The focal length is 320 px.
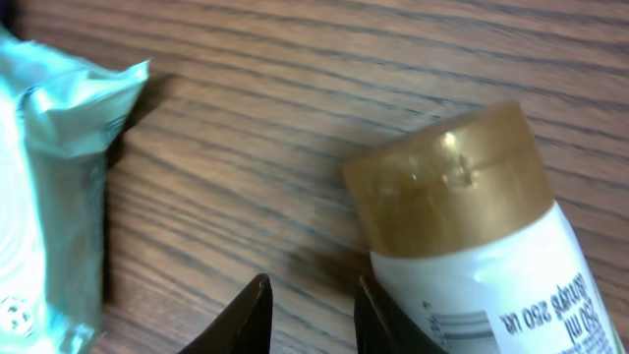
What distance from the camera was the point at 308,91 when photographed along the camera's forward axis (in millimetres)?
120

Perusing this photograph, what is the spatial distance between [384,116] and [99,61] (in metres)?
0.119

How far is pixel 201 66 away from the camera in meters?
0.126

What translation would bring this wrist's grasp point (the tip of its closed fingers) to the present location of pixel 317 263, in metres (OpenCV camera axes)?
(0.003, -0.002, 0.024)

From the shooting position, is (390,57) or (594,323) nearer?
(594,323)

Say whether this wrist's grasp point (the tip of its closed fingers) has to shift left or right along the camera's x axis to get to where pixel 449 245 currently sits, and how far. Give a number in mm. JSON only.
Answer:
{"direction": "right", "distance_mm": 35}

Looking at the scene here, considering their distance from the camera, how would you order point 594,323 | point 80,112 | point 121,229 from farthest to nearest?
point 121,229 > point 80,112 > point 594,323

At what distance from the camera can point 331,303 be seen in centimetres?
11.8

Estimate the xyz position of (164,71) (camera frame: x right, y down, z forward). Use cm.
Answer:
(-6.0, -4.2, 12.8)

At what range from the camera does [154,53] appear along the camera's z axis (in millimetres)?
129

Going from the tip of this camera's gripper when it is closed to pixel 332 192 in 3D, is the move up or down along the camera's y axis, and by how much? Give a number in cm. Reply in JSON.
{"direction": "up", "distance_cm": 2.9}

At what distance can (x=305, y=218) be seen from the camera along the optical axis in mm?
119

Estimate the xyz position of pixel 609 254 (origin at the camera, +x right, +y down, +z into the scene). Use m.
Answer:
(0.099, 0.026, 0.106)

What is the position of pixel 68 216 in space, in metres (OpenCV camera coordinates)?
(-0.083, 0.014, 0.108)

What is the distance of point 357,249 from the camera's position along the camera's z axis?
0.117 metres

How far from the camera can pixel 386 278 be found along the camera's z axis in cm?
9.3

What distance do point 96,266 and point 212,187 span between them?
54 millimetres

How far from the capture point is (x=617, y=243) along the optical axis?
0.345 ft

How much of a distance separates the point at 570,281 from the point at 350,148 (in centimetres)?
7.3

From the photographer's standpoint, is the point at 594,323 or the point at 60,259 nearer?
the point at 594,323

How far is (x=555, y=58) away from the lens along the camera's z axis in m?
0.109

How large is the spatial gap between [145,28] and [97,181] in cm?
6.5

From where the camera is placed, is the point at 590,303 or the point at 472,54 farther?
the point at 472,54

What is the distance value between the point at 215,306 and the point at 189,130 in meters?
0.070

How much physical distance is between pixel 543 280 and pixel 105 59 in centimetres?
16.9

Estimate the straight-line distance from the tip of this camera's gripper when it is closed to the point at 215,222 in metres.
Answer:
0.050

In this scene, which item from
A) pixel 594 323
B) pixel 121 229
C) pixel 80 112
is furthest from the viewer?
pixel 121 229
